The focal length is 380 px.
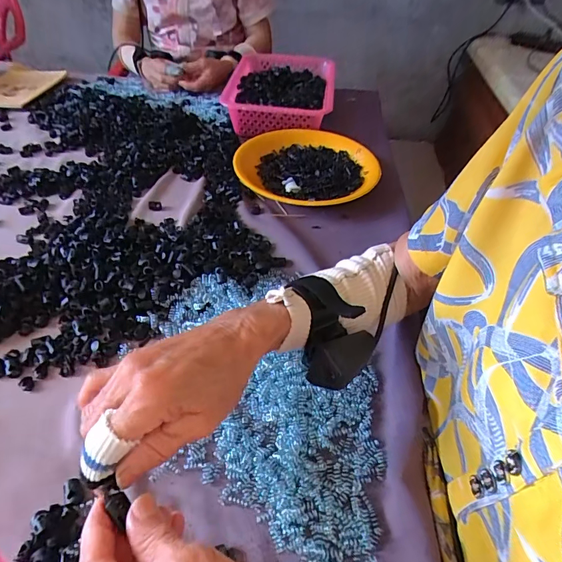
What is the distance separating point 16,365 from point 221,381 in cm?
30.4

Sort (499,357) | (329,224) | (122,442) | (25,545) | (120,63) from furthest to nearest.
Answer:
(120,63) > (329,224) > (25,545) > (499,357) > (122,442)

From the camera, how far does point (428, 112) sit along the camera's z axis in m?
1.682

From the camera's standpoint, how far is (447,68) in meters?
1.580

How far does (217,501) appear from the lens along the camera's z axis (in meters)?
0.332

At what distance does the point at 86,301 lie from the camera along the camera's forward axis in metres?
0.454

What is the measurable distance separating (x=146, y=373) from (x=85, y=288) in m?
0.299

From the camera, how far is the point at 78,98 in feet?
2.770

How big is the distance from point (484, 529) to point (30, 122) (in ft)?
3.221

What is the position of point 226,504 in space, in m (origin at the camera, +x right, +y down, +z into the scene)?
(-0.047, 0.192, 0.331)

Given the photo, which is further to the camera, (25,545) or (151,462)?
(25,545)

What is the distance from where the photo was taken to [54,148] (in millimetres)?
735

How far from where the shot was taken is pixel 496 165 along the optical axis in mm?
255

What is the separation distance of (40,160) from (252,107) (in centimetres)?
40.5

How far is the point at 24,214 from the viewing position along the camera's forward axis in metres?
0.595

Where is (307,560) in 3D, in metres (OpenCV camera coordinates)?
(0.021, 0.221, 0.304)

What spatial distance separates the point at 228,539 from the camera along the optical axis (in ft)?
1.025

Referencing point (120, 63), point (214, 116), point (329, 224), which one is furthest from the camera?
point (120, 63)

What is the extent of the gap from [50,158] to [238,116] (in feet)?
1.185

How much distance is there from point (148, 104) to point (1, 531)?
83.4 cm

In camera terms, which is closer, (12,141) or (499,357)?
(499,357)

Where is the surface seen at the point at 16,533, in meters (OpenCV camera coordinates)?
(-0.213, 0.204, 0.310)
